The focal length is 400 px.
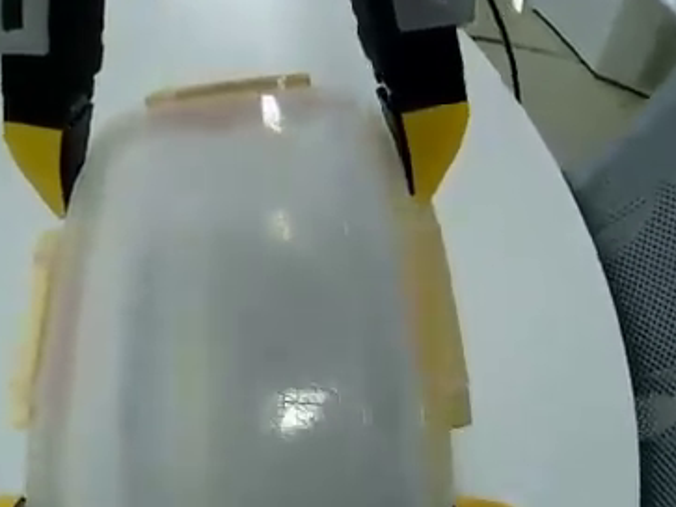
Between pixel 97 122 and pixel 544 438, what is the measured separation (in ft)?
1.088

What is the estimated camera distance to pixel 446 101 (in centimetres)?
10.2

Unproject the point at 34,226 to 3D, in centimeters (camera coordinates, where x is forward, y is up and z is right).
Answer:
(19.0, 2.4, -18.2)

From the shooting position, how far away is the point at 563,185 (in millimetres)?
224

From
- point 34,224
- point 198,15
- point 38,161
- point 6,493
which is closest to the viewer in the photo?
point 38,161

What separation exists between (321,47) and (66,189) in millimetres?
233

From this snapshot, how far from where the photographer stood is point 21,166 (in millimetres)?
93

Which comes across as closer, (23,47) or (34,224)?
(23,47)

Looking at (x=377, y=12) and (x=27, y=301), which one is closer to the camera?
(x=377, y=12)

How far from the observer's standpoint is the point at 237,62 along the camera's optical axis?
0.266 meters

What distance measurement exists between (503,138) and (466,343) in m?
0.145

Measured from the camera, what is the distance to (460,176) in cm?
21.8

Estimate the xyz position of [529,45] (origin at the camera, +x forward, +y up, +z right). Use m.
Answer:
(1.862, 1.221, 1.162)

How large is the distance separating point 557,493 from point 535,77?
6.806 ft

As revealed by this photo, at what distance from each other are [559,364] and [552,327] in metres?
0.019

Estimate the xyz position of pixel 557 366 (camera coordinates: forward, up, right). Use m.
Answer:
(0.167, -0.049, 0.111)

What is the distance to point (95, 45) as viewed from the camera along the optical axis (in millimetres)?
85

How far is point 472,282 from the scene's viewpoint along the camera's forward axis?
0.185m

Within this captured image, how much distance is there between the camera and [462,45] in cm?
29.6

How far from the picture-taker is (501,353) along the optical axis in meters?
0.169

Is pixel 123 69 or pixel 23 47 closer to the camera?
pixel 23 47

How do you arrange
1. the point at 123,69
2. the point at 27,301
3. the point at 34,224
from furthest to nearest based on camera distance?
the point at 123,69 > the point at 34,224 > the point at 27,301

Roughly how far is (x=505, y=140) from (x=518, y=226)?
0.223 ft
